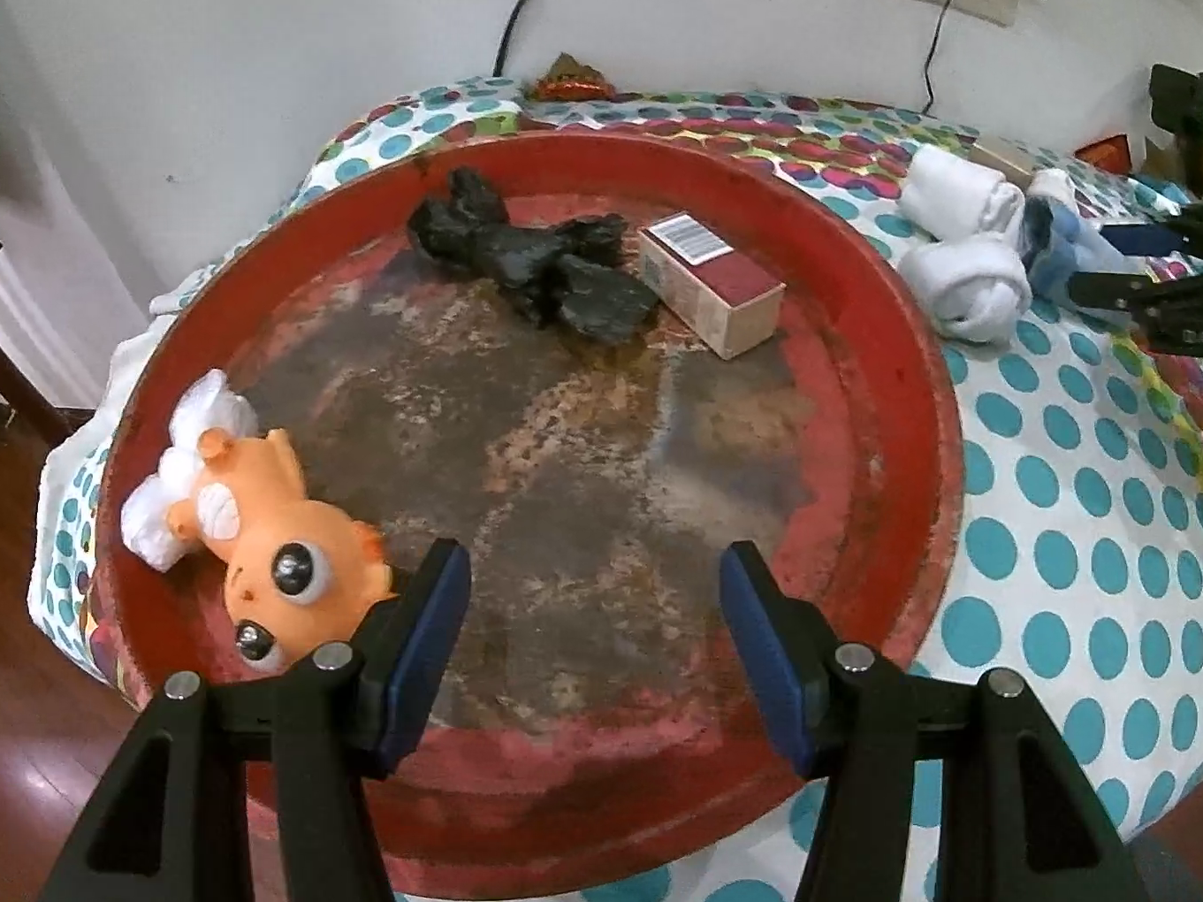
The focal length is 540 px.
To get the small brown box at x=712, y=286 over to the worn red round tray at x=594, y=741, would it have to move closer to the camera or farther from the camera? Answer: closer
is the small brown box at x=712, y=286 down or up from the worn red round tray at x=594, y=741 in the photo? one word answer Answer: up
